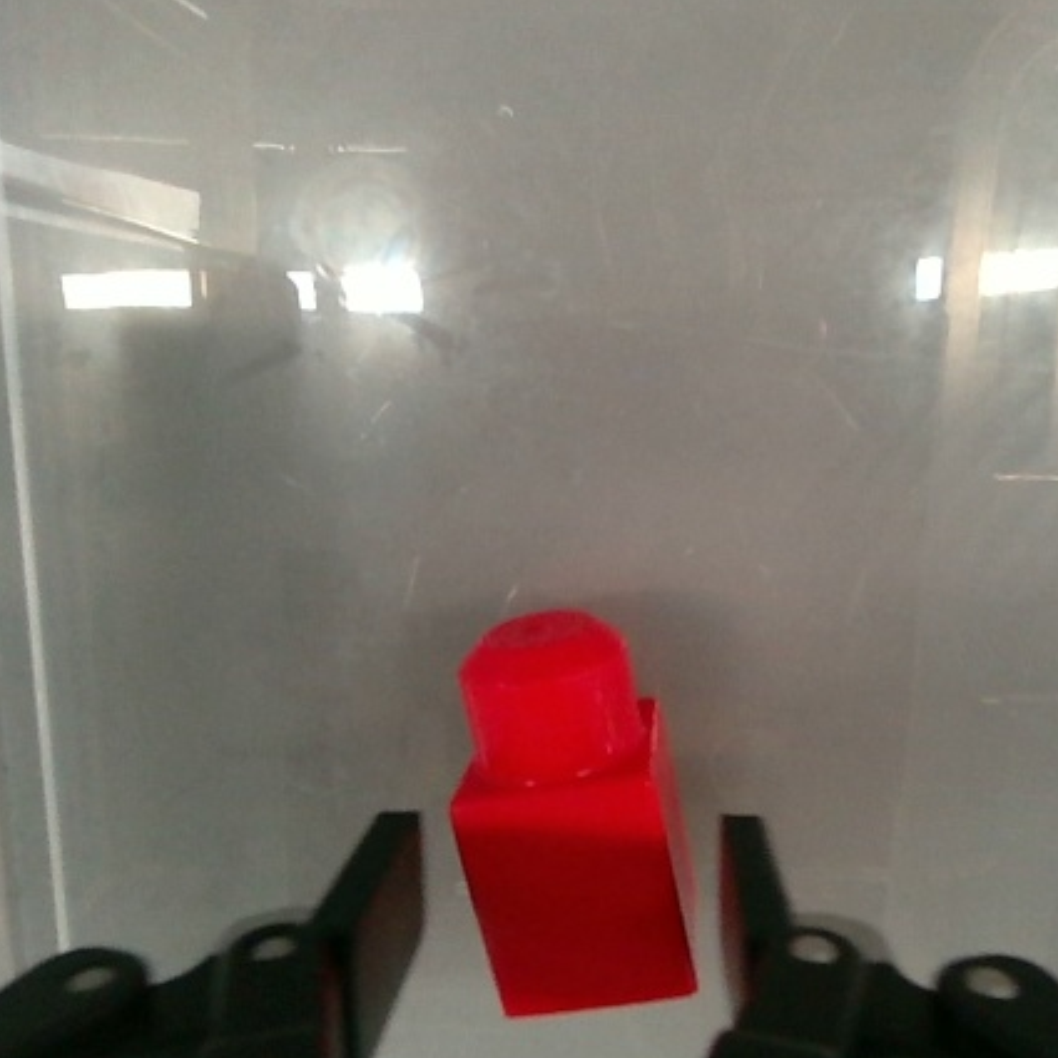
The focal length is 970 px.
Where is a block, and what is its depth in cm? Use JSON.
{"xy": [561, 840], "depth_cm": 13.7}
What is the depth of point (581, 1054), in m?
0.185
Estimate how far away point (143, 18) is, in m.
0.149
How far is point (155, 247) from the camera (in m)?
0.157
